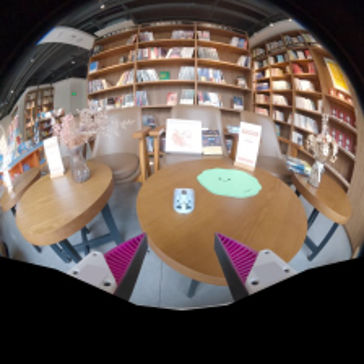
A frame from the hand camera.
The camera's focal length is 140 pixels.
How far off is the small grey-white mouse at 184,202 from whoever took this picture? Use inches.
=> about 15.1 inches
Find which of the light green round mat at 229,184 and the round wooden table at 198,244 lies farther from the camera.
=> the light green round mat
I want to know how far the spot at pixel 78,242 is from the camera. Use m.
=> about 0.738 metres
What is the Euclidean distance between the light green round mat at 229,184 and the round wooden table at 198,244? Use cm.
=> about 28.7 centimetres
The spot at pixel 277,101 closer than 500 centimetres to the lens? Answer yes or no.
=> yes
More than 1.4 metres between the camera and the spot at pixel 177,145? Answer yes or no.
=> no
